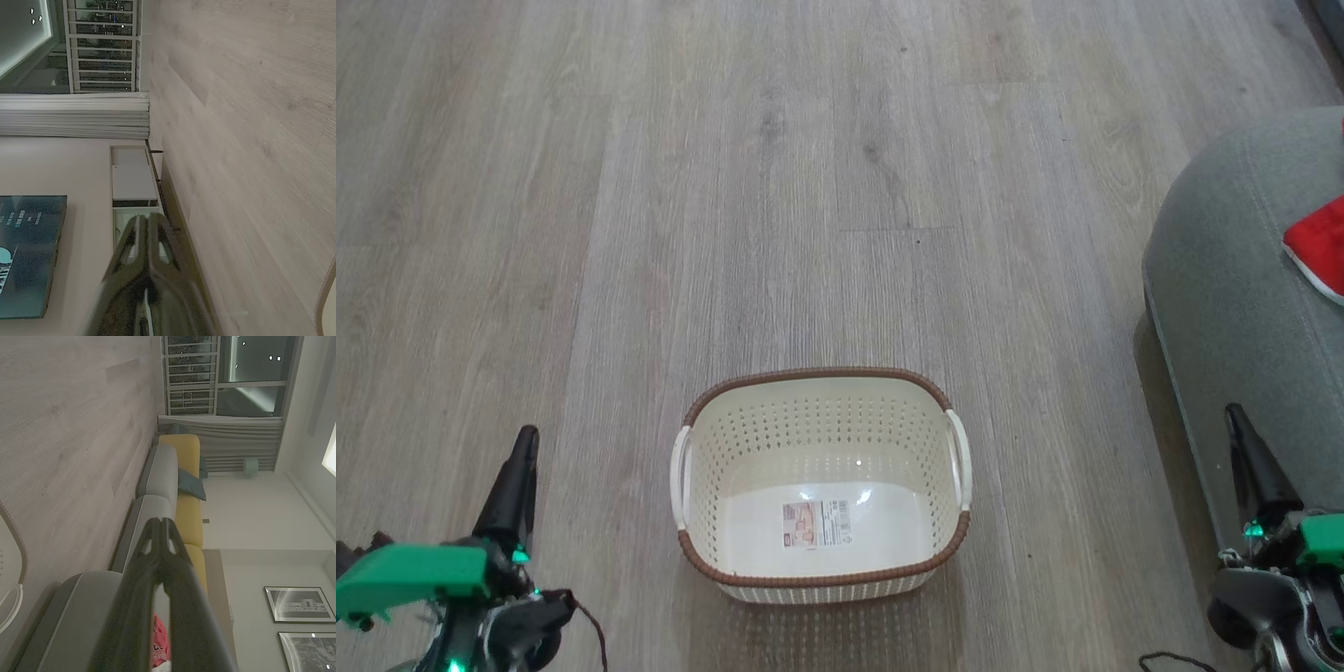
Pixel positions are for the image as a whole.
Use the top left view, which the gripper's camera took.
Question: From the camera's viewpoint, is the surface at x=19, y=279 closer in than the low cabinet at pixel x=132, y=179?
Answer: Yes

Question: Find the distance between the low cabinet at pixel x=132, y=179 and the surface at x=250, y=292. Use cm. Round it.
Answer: Approximately 139 cm.

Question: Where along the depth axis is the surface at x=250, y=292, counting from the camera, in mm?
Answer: The camera is 1207 mm from the surface at x=250, y=292.

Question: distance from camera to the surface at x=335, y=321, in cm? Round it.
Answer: 53 cm from the camera.

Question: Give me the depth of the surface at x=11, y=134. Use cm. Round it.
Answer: Its depth is about 392 cm.

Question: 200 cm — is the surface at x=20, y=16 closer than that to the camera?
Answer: No

